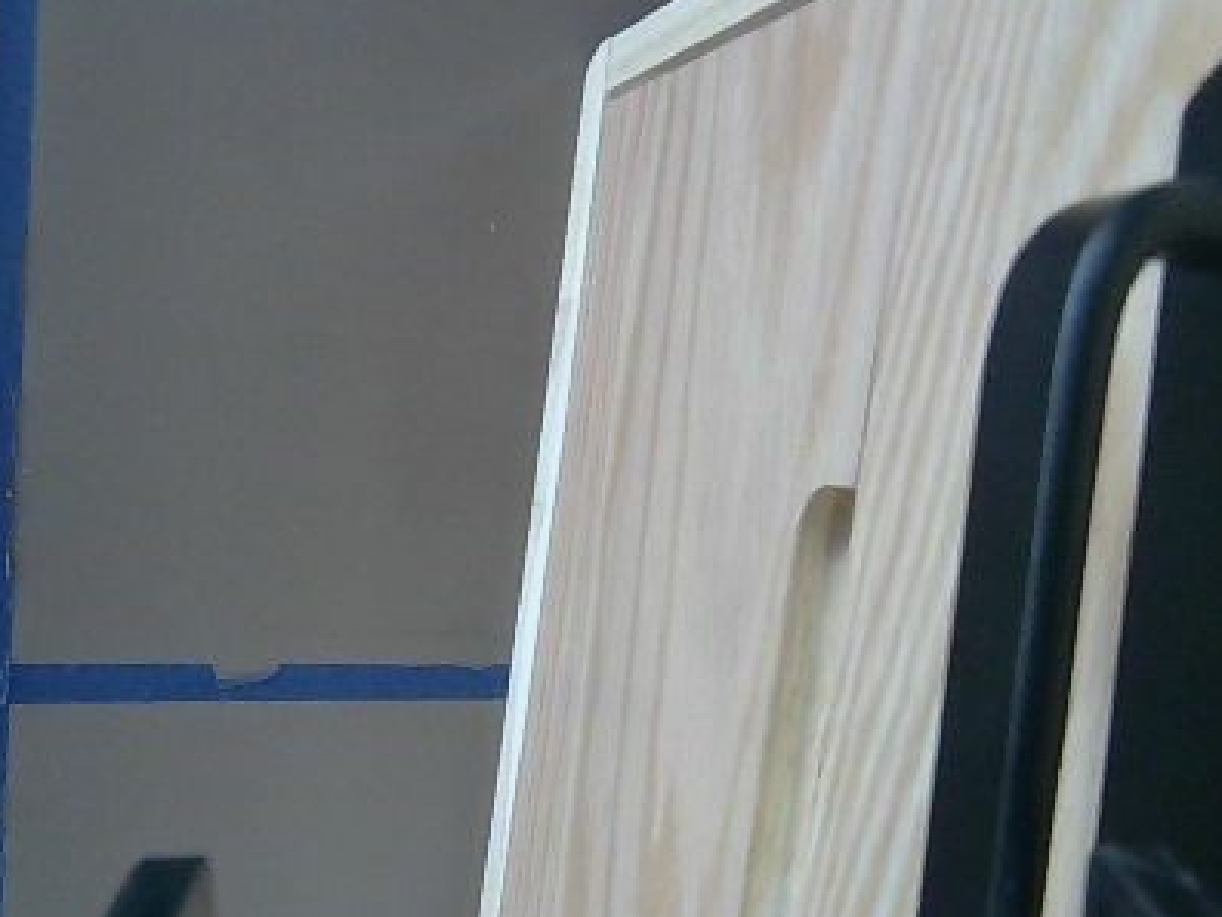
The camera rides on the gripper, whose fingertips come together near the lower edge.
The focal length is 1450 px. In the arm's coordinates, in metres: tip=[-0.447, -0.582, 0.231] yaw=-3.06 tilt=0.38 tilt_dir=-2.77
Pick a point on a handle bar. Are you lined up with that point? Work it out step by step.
Handle bar: pixel (1010, 745)
Going straight down, the gripper lands at: (288, 621)
Offset right in the picture ≈ 0.030 m
Offset up in the picture ≈ 0.020 m (as if seen from straight overhead; perspective puts the point's pixel below the landing spot)
Picture right, in the arm's axes = (cos(yaw), sin(yaw)) = (cos(-3.06), sin(-3.06)) = (-0.997, -0.082)
Picture up, in the arm's axes = (-sin(yaw), cos(yaw)) = (0.082, -0.997)
Move = offset right * picture right + offset up * picture up = 0.030 * (-0.997, -0.082) + 0.020 * (0.082, -0.997) = (-0.028, -0.022) m
Goal = tip + move = (-0.447, -0.582) + (-0.028, -0.022) = (-0.475, -0.604) m
Distance to move = sqrt((-0.028)^2 + (-0.022)^2) = 0.036 m
Lined up (within 0.02 m)? 0.036 >= 0.02, so no
